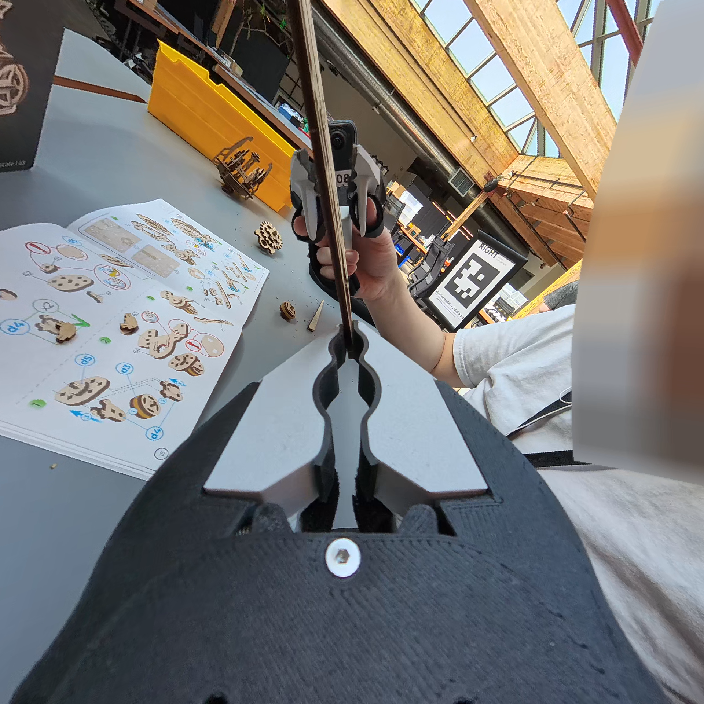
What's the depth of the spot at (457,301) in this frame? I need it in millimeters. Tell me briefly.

I'd say 1038 mm.

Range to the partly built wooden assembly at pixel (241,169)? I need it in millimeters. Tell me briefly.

Its depth is about 485 mm.

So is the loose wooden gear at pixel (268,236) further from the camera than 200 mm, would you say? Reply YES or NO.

YES

